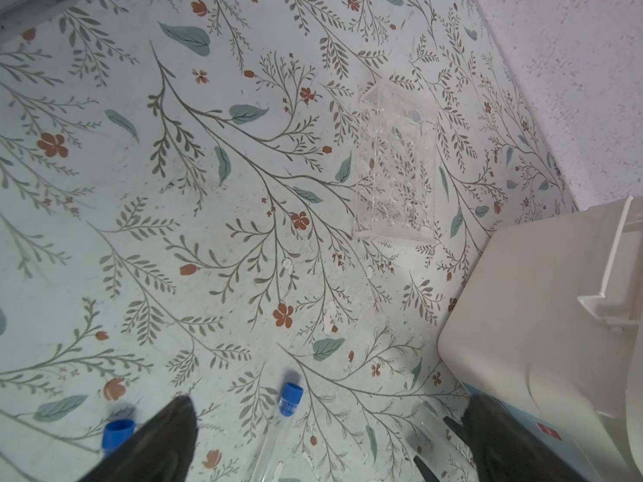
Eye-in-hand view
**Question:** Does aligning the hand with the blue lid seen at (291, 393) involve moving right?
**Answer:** No.

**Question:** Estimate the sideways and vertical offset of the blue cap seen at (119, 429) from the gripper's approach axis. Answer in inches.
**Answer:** 5.0 in left, then 3.2 in down.

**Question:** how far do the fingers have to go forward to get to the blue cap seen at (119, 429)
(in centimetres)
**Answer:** Approximately 4.9 cm.

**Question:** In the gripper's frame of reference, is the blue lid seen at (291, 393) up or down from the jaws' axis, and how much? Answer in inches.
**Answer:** 4.3 in down.

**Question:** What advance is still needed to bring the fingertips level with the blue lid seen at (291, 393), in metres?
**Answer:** Approximately 0.093 m.

